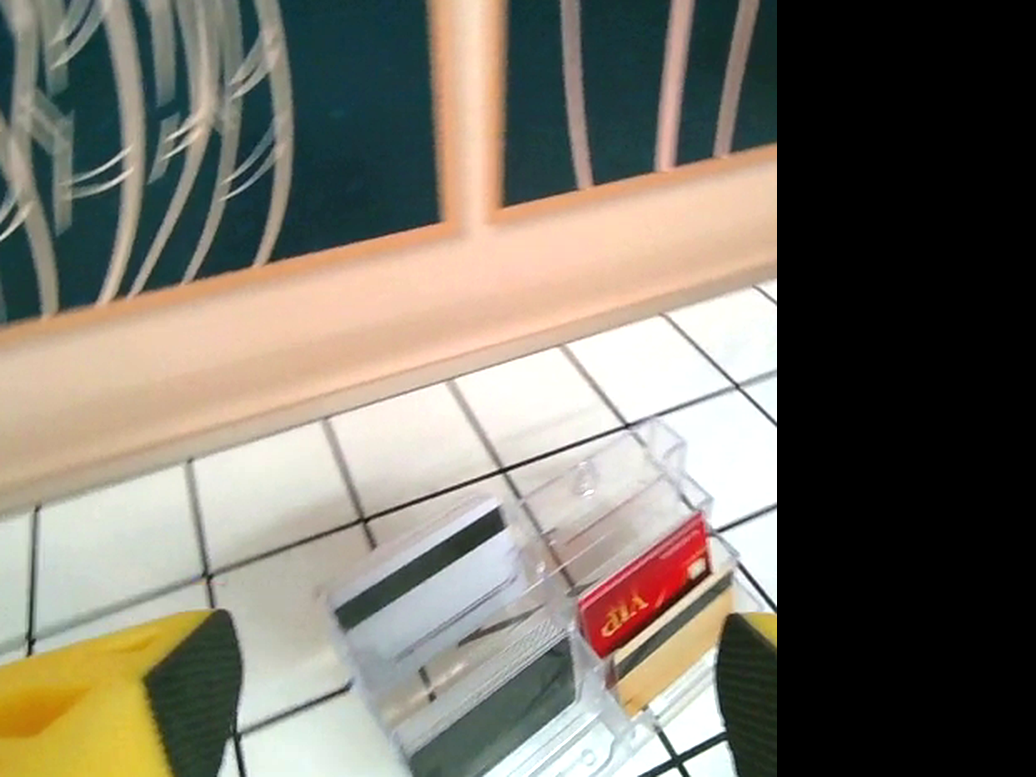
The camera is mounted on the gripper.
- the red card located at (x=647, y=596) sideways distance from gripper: Right: 85 mm
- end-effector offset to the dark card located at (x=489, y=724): Right: 7 mm, then down: 173 mm, then forward: 119 mm
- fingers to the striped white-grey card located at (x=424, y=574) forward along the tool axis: 151 mm
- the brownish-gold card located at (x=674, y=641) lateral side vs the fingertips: Right
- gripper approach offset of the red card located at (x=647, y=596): 179 mm
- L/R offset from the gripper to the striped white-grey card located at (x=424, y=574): Left: 21 mm
